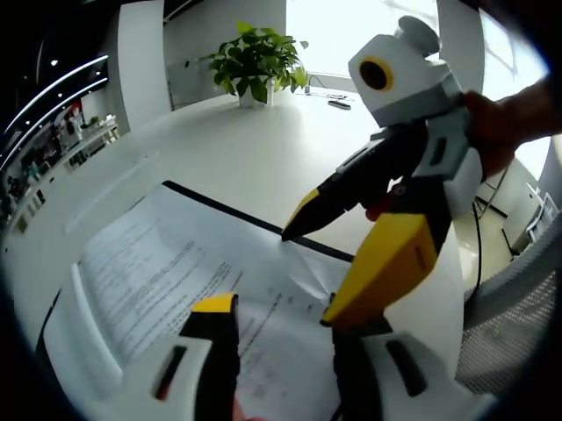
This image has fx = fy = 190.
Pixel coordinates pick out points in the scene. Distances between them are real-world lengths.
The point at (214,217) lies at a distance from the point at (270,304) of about 11 cm.
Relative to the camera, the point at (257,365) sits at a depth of 8 cm.
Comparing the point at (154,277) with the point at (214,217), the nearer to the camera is the point at (154,277).
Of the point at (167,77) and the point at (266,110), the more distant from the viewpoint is the point at (167,77).
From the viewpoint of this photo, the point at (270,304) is 11 cm away.
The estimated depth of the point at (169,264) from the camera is 14 cm.
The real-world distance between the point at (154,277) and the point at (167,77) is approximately 373 cm.
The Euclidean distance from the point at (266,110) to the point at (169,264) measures 57 cm.
